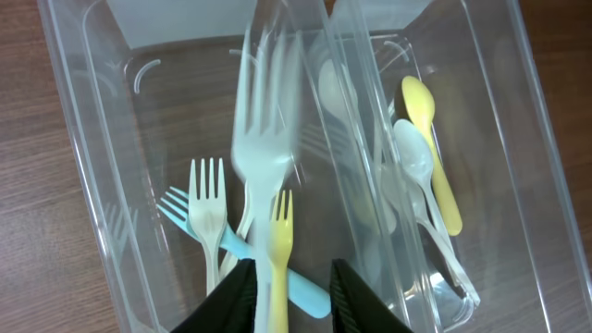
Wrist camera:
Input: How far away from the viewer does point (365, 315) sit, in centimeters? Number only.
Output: 6.0
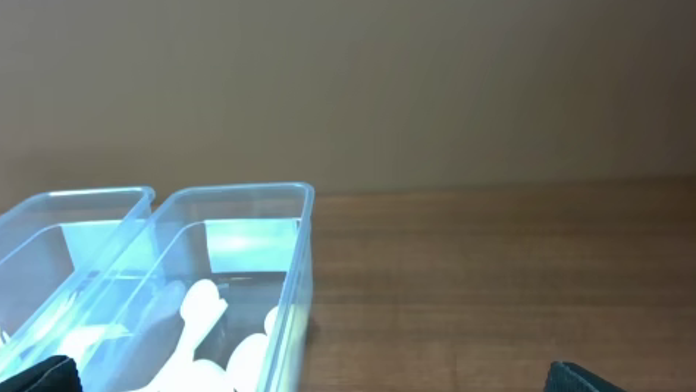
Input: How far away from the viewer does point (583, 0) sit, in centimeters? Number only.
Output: 54.0
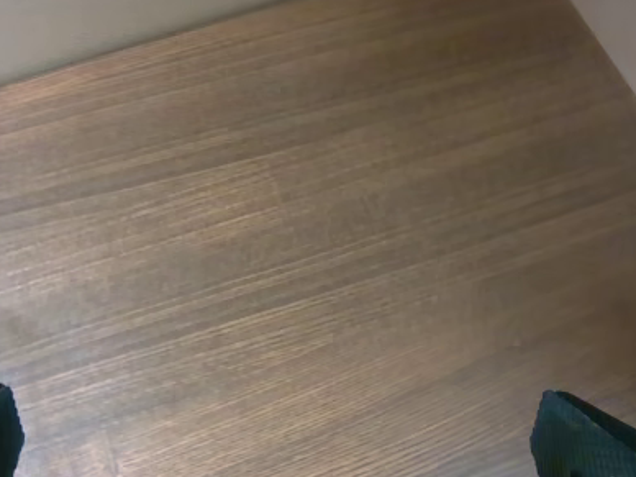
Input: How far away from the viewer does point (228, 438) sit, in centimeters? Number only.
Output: 35.3
